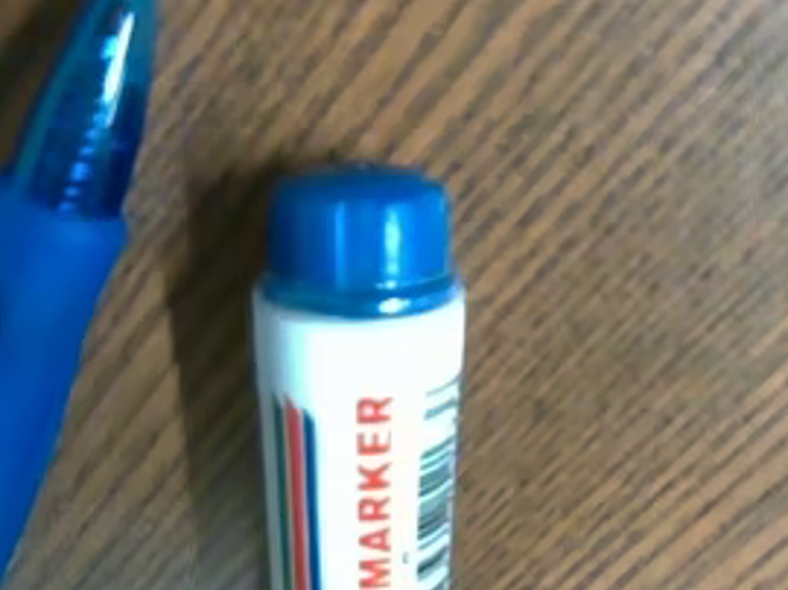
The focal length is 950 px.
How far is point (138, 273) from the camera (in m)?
0.082
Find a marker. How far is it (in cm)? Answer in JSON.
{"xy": [357, 311], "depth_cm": 6.8}
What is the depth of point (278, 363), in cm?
7.1
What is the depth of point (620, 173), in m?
0.075
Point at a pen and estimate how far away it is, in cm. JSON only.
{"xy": [53, 229], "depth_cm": 7.2}
